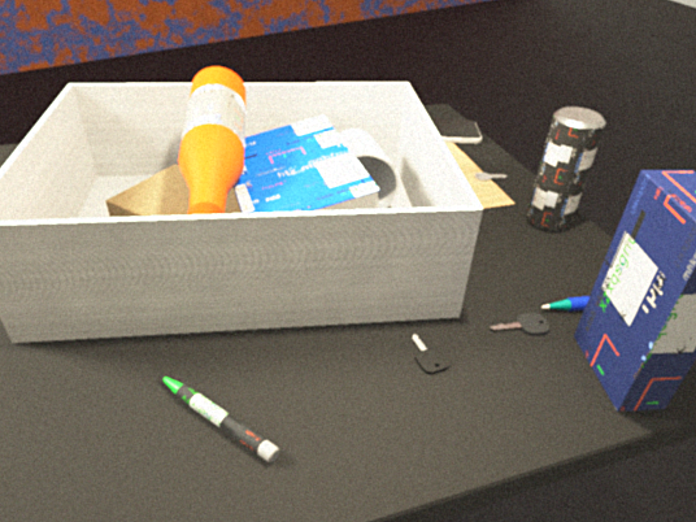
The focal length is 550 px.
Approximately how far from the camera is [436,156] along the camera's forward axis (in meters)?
0.56

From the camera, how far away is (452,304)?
1.668 feet

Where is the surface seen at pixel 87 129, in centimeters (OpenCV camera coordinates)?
(-31.4, -15.9, 67.0)

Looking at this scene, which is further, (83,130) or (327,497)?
(83,130)

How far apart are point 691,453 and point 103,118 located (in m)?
1.35

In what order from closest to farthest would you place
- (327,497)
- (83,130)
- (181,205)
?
(327,497), (181,205), (83,130)

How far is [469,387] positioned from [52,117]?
0.50m

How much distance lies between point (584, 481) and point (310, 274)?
0.98m

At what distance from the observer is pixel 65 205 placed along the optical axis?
0.60 m

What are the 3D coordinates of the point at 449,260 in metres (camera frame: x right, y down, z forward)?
(0.090, 0.000, 0.476)

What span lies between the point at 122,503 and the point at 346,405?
0.17 metres

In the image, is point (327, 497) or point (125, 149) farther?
point (125, 149)

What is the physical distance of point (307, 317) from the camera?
19.56 inches

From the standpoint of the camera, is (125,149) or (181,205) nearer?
(181,205)

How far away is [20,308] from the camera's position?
45.3 cm

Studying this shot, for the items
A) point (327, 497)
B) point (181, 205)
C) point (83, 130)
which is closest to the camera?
point (327, 497)

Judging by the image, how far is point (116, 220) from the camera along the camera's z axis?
0.42 m

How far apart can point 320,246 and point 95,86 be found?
379 mm

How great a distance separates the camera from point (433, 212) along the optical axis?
44.4cm

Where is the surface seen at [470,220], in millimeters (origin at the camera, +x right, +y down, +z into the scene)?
(102, -33, 453)

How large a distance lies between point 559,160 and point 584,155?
26mm

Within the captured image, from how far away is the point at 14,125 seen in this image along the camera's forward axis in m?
2.48

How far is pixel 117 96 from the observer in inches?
25.63
